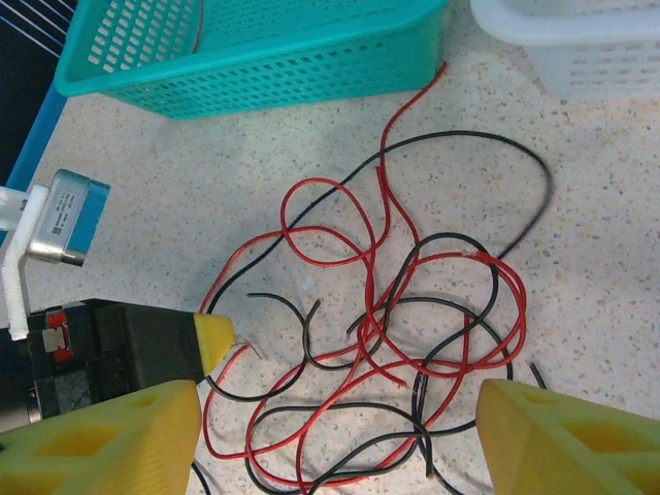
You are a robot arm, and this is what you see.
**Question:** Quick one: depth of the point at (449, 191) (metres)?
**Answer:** 0.284 m

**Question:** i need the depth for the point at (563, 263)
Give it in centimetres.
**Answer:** 24.1 cm

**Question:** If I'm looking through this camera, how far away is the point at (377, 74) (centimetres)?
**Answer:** 28.8 cm

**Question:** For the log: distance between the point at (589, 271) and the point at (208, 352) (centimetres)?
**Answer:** 22.2 cm

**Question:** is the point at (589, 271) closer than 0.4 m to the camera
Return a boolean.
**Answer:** true

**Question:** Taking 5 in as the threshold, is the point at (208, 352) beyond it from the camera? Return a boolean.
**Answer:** true

